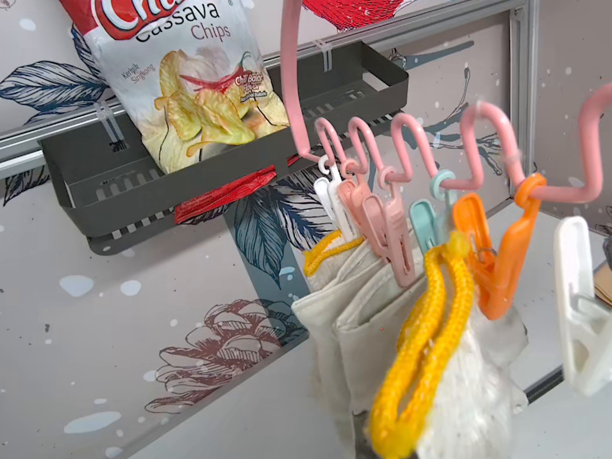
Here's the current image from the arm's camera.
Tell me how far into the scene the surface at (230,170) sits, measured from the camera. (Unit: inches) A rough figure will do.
It's about 17 inches away.
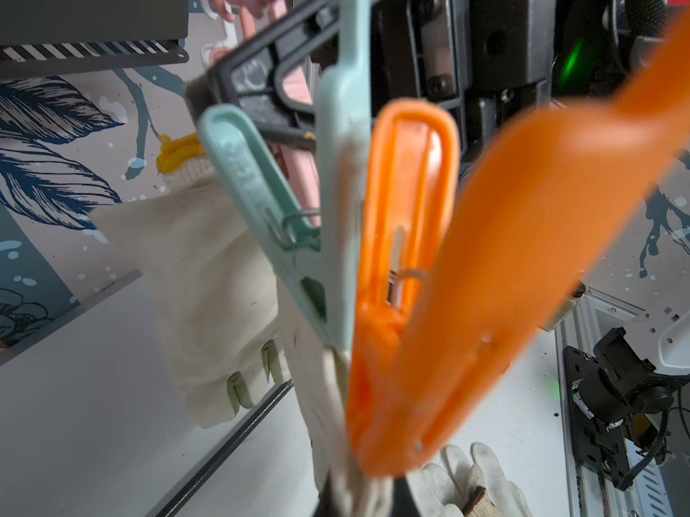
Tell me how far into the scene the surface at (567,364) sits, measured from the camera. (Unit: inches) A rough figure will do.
It's about 20 inches away.
